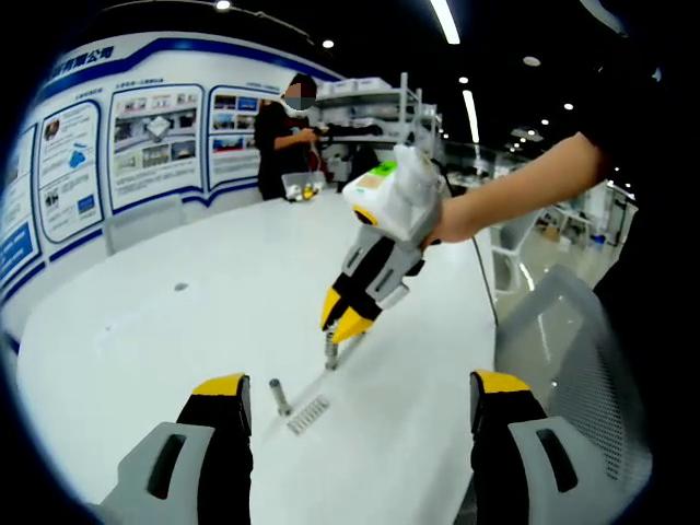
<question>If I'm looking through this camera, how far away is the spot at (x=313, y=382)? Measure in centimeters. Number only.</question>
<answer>26.0</answer>
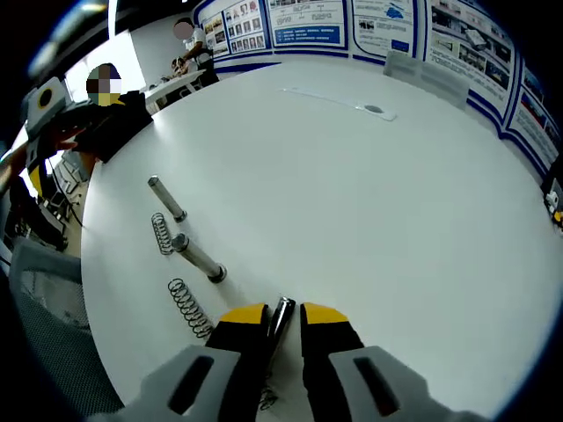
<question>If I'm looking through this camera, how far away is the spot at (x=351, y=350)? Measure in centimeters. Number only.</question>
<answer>5.5</answer>
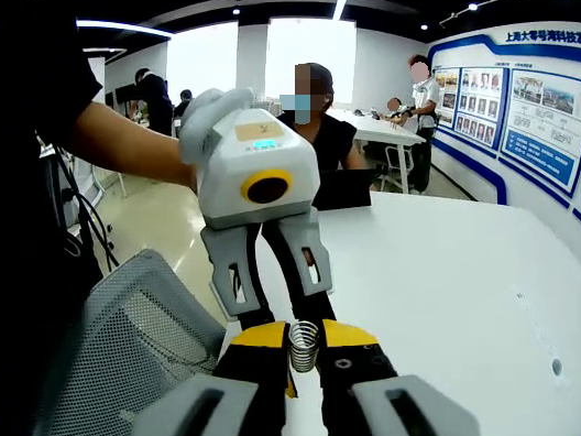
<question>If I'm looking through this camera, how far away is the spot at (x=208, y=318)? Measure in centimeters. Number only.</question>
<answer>29.5</answer>
